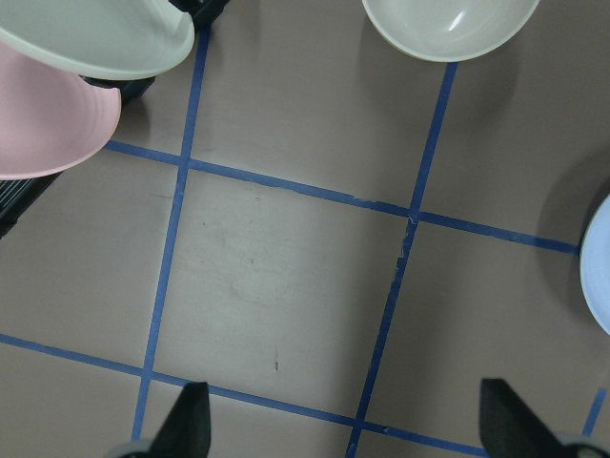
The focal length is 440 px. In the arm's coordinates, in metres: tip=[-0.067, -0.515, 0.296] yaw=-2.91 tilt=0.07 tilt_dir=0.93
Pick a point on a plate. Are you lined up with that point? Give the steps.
Plate: pixel (58, 119)
Where the gripper would land: (335, 241)
Offset right in the picture: about -0.263 m
Offset up in the picture: about 0.125 m
Picture right, in the arm's axes = (cos(yaw), sin(yaw)) = (cos(-2.91), sin(-2.91)) = (-0.973, -0.230)
Picture up, in the arm's axes = (-sin(yaw), cos(yaw)) = (0.230, -0.973)
Move = offset right * picture right + offset up * picture up = -0.263 * (-0.973, -0.230) + 0.125 * (0.230, -0.973) = (0.285, -0.061) m
Target = tip + move = (-0.067, -0.515) + (0.285, -0.061) = (0.218, -0.576) m
Distance to move = sqrt(0.285^2 + (-0.061)^2) = 0.291 m
Lined up (within 0.02 m)? 0.291 >= 0.02, so no
